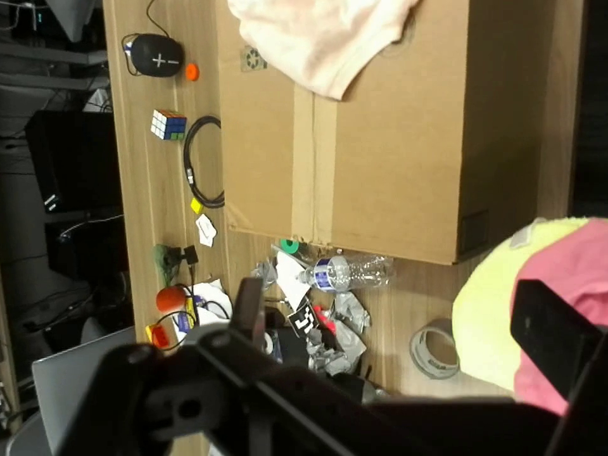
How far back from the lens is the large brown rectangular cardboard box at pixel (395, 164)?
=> 48.4 cm
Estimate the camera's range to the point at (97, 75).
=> 295.6 cm
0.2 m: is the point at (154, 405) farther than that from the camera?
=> No
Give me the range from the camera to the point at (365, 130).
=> 50.2 cm
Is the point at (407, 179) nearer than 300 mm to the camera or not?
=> No
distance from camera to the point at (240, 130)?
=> 63.9 cm
